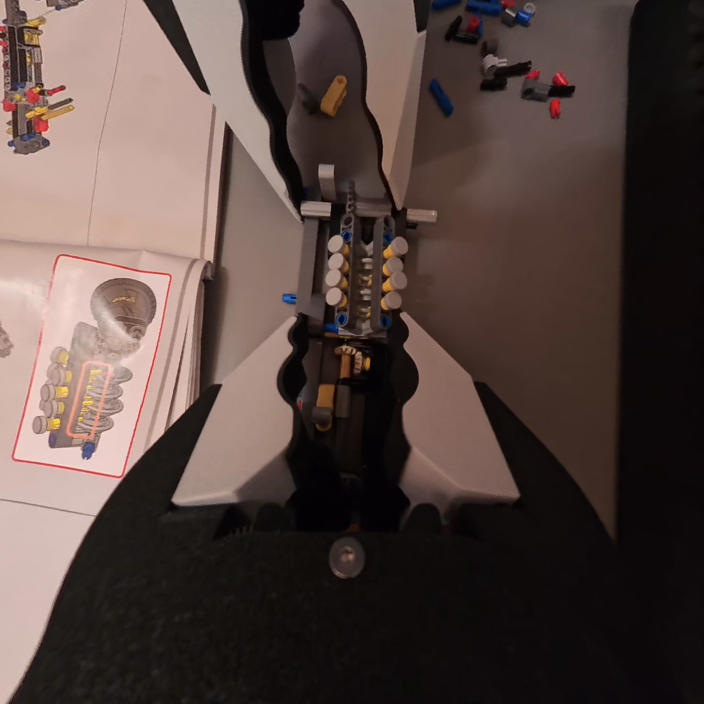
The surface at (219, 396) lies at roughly 8.8 cm from the camera.
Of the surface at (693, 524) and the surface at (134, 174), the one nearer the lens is the surface at (693, 524).
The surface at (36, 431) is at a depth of 13.7 cm.
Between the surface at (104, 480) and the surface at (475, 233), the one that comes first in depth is the surface at (104, 480).
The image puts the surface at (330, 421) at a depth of 13.6 cm.
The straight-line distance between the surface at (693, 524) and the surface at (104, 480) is 27.3 cm.
